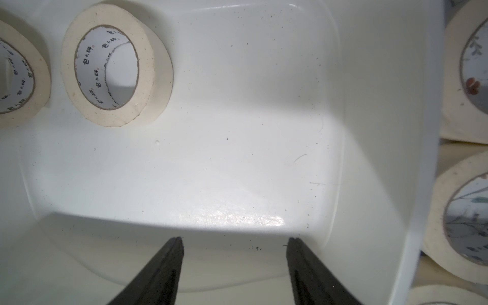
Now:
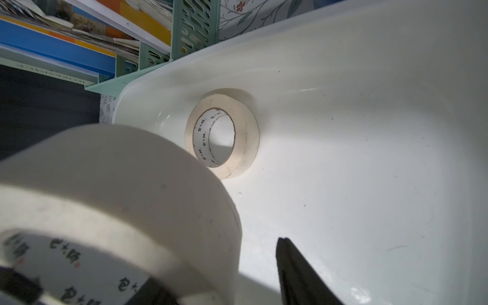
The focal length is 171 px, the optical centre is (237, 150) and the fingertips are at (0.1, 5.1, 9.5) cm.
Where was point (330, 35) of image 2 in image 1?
out of view
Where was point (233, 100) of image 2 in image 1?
[131, 16]
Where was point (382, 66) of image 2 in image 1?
out of view
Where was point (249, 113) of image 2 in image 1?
[156, 38]
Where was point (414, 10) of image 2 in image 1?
out of view
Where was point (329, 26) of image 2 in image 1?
out of view
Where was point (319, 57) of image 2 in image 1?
out of view
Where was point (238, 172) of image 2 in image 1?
[150, 114]
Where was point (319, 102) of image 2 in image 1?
[232, 25]
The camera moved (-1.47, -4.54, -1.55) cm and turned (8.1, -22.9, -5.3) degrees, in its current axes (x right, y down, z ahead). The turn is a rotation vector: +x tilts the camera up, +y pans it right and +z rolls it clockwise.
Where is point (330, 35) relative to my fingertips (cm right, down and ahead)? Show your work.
In image 1: out of view, so can't triangulate
Estimated depth ≈ 13.9 cm
Right of the camera ≈ 7.6 cm
Down from the camera ≈ -8.7 cm
Offset = (right, down, depth) - fingertips = (7.6, -8.7, 13.9) - (0.1, 5.1, 9.5) = (7.5, -13.8, 4.4) cm
If I closed now, would that point be between the fingertips? no
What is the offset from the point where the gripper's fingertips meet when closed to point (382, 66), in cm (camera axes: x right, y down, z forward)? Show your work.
In image 1: out of view, so can't triangulate
Estimated depth ≈ 15.8 cm
Right of the camera ≈ 13.5 cm
Down from the camera ≈ -7.2 cm
Offset = (right, down, depth) - fingertips = (13.5, -7.2, 15.8) - (0.1, 5.1, 9.5) = (13.4, -12.3, 6.3) cm
If I closed now, would that point be between the fingertips? no
